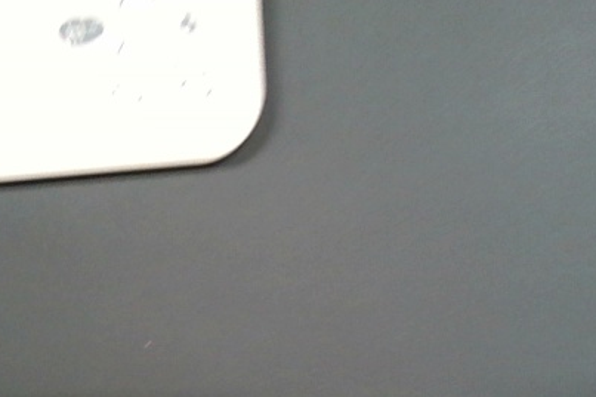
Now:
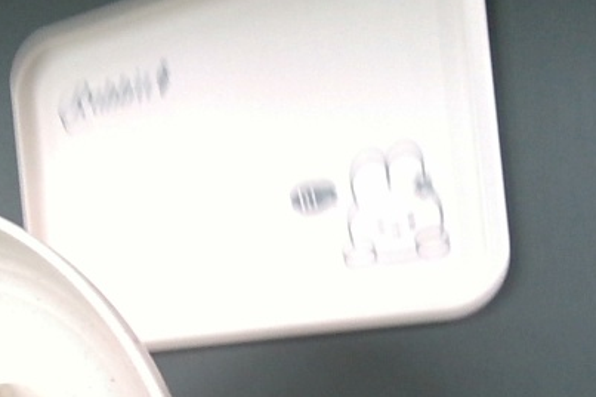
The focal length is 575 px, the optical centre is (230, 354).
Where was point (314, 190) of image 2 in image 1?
[82, 19]
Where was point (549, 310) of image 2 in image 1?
[300, 157]
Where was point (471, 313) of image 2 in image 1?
[230, 158]
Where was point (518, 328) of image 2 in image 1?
[272, 174]
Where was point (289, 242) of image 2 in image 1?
[56, 75]
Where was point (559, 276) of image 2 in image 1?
[311, 122]
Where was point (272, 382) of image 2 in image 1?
[44, 227]
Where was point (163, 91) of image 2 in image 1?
out of view
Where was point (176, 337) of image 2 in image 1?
out of view
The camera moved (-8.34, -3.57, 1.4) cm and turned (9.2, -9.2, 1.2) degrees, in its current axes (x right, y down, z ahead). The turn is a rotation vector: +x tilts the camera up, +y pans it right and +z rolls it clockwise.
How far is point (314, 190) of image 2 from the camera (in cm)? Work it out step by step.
Match in image 1: (82, 19)
Lens distortion: small
With the camera's turn undone = (82, 19) rotated by (-9.2, 9.2, -1.2) degrees = (179, 142)
Parallax in x = 179 - 314 = -135 px
Pixels from centre = 179 - 230 = -51 px
Depth = (focal length * move right - pixels from centre * move ahead) / parallax = (575 * (-8.34) - (-51) * 1.4) / (-135) = (-4795.5 - (-71.4)) / (-135) = -4724.1 / (-135) = 35.0 cm
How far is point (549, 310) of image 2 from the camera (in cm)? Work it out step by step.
Match in image 1: (300, 157)
Lens distortion: small
With the camera's turn undone = (300, 157) rotated by (-9.2, 9.2, -1.2) degrees = (388, 249)
Parallax in x = 388 - 549 = -161 px
Pixels from centre = 388 - 230 = 158 px
Depth = (focal length * move right - pixels from centre * move ahead) / parallax = (575 * (-8.34) - 158 * 1.4) / (-161) = (-4795.5 - 221.2) / (-161) = -5016.7 / (-161) = 31.2 cm
